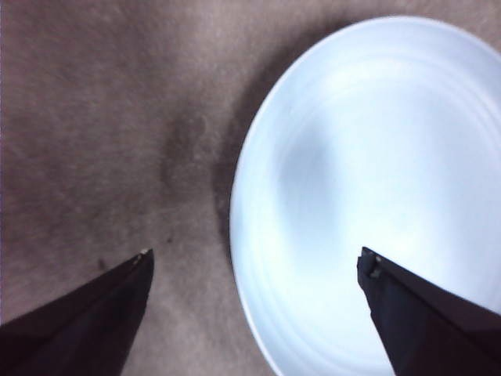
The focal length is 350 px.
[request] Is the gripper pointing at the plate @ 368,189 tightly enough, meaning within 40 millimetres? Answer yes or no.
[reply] No.
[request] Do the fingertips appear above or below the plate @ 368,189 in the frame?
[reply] Below.
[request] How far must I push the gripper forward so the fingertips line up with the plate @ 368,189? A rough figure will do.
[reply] About 6 centimetres.
